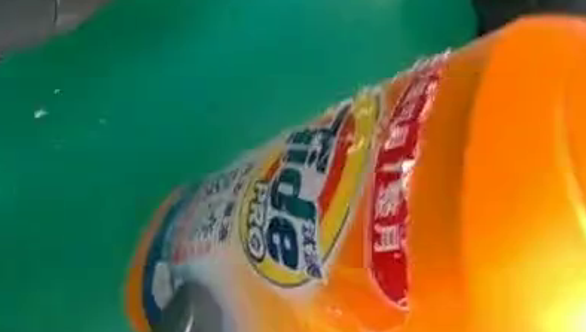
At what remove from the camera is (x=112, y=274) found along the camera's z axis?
364 millimetres

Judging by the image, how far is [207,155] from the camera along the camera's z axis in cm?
40.9

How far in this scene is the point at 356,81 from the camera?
54.2cm

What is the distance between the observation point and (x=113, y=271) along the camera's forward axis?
14.38 inches

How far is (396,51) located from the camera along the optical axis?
0.593m
